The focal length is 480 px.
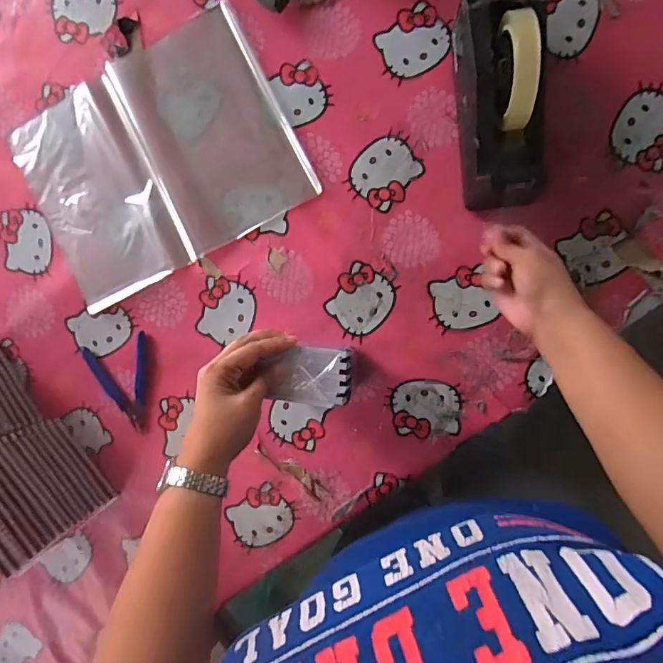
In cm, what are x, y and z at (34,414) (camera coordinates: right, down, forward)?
(-37.6, 10.5, 60.9)

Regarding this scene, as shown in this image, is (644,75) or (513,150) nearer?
(513,150)

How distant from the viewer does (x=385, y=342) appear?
58.5 centimetres

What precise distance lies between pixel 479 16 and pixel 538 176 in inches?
6.31

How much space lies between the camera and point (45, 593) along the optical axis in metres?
0.64

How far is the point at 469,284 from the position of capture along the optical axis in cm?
56.7

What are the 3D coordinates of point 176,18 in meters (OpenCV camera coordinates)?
(-0.186, -0.375, 0.574)

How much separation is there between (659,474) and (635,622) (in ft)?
0.67

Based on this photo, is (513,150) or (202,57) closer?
(513,150)

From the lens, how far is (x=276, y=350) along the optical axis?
45.4 cm

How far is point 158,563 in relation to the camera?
38.4cm

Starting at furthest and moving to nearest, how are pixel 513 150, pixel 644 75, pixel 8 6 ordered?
pixel 8 6, pixel 644 75, pixel 513 150

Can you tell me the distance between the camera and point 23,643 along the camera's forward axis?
25.60 inches

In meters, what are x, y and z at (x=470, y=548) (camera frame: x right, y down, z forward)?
(0.074, 0.116, 0.260)

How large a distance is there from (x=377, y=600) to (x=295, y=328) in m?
0.38

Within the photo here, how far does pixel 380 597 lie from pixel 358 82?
0.53 metres

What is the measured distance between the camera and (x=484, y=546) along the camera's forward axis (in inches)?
10.11

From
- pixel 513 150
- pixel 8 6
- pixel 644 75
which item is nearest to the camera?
pixel 513 150

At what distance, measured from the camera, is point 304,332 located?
59.5cm

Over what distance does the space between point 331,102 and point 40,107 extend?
1.198 ft

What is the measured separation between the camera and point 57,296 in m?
0.62

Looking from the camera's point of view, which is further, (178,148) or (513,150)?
(178,148)

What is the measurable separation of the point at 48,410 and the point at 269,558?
34.5 centimetres
